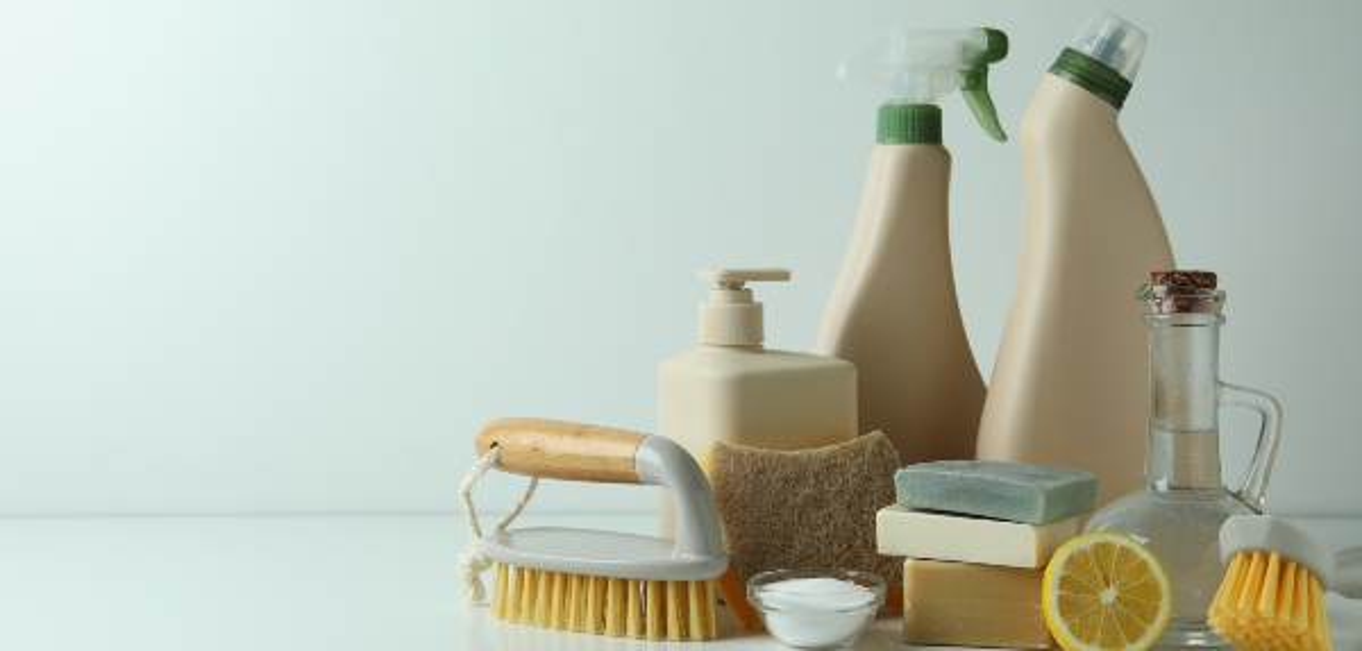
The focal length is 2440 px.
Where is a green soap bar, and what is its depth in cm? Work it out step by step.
Position in the image: (997, 491)
Opposite edges: (895, 484), (1095, 495)
Apparent size = √((1095 − 895)² + (495 − 484)²) = 200 px
True size ≈ 9.7 cm
Distance = focal length × true size / apparent size = 2440 × 9.7 / 200 = 118.3 cm
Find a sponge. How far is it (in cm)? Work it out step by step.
Position in the image: (804, 509)
Opposite edges: (720, 513), (893, 500)
Apparent size = √((893 − 720)² + (513 − 500)²) = 173 px
True size ≈ 8.9 cm
Distance = focal length × true size / apparent size = 2440 × 8.9 / 173 = 125.5 cm
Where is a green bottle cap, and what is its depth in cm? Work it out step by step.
Position in the image: (1104, 57)
Opposite edges: (1083, 87), (1127, 21)
Apparent size = √((1127 − 1083)² + (87 − 21)²) = 79 px
True size ≈ 4.3 cm
Distance = focal length × true size / apparent size = 2440 × 4.3 / 79 = 132.8 cm
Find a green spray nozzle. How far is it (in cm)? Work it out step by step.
Position in the image: (931, 69)
Opposite edges: (843, 60), (986, 75)
Apparent size = √((986 − 843)² + (75 − 60)²) = 144 px
True size ≈ 8.2 cm
Distance = focal length × true size / apparent size = 2440 × 8.2 / 144 = 138.9 cm
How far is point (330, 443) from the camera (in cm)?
165.6
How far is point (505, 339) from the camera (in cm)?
164.5
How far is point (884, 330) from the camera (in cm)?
137.5
